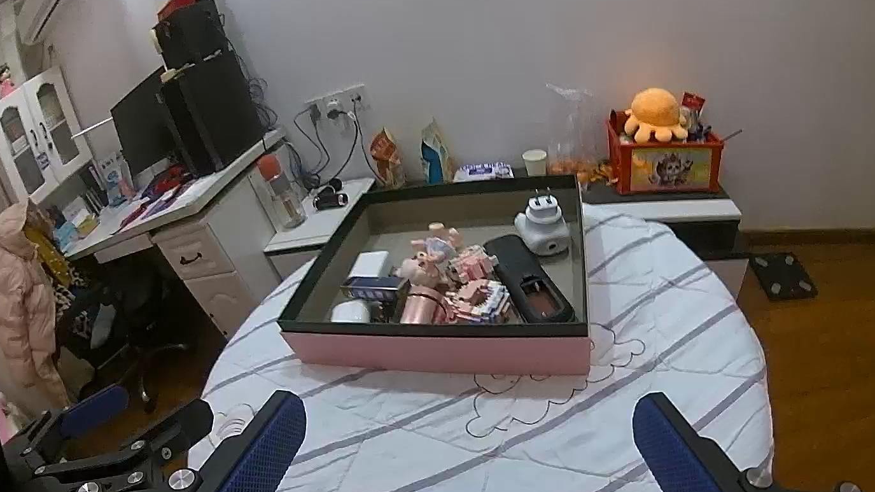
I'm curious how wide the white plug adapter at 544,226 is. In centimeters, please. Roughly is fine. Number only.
5

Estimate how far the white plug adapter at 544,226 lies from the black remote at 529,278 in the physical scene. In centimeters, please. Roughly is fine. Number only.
6

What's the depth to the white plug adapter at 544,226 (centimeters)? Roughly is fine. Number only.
40

